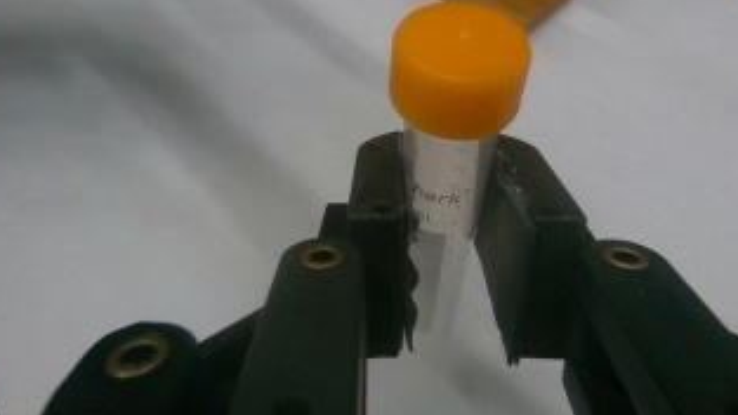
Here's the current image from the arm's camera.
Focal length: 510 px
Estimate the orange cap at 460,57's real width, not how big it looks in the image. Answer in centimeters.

roughly 1.6 cm

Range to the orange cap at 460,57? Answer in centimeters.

roughly 6.0 cm

